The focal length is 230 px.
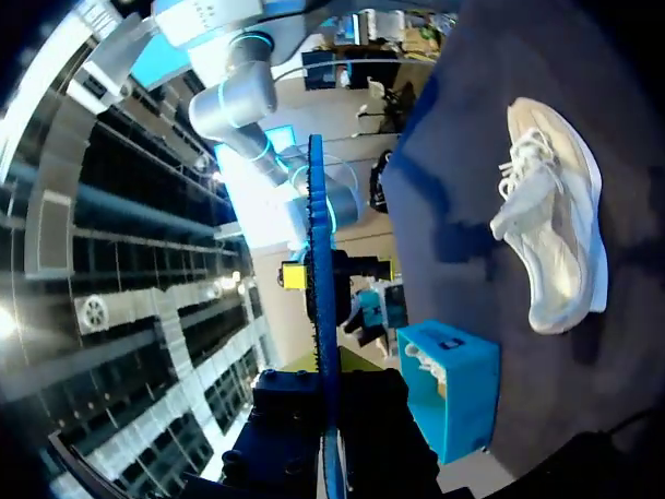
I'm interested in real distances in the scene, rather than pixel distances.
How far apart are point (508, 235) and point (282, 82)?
9.630 feet

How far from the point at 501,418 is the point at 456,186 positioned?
552 mm

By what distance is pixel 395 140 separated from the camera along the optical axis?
2.22m

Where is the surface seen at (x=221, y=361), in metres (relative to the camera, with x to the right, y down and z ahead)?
(-3.001, 2.982, 5.152)

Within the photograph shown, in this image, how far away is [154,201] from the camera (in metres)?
4.20

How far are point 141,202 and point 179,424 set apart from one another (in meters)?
4.94

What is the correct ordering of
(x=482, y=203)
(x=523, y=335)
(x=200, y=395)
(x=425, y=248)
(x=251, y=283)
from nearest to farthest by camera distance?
(x=523, y=335), (x=482, y=203), (x=425, y=248), (x=200, y=395), (x=251, y=283)

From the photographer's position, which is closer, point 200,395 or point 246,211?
point 246,211

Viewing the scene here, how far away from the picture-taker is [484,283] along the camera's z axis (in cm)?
41.1

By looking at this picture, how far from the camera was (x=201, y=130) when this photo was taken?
0.39 m

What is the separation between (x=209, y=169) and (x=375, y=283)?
21.259ft

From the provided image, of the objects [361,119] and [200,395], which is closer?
[361,119]

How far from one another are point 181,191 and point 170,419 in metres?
5.64

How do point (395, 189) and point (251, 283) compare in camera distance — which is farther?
point (251, 283)

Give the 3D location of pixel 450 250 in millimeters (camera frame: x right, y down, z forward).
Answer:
(308, 1, 549)

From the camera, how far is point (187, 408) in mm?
3450

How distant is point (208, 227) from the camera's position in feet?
19.67

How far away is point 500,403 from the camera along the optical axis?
32.1 cm

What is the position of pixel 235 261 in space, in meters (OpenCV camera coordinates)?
(-3.169, 0.371, 7.077)

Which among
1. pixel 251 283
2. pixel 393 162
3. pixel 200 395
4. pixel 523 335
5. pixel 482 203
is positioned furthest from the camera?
pixel 251 283

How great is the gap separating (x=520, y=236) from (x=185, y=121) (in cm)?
749.3

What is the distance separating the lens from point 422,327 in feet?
2.17

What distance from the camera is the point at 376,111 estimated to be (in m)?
1.82
